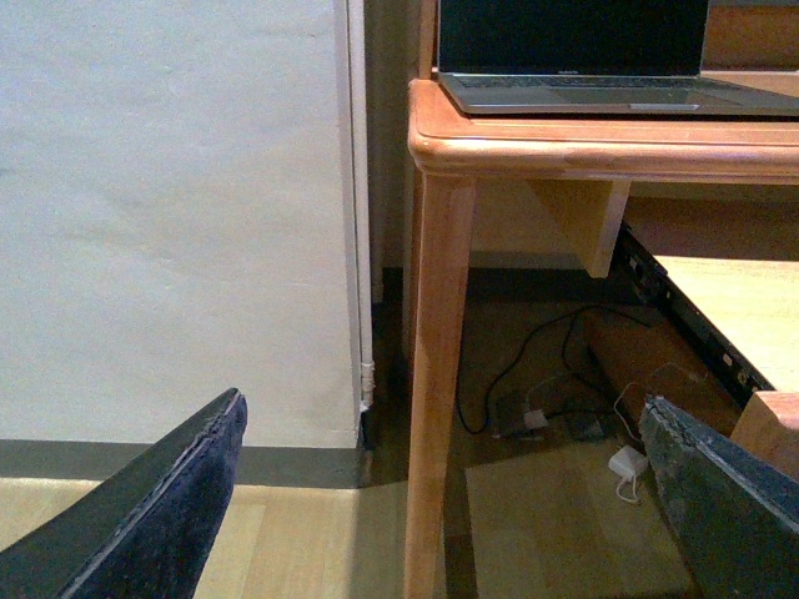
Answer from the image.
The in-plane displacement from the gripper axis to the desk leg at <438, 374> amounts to 2.7 cm right and 20.7 cm down.
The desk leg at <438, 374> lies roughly 34.9 cm from the fingertips.
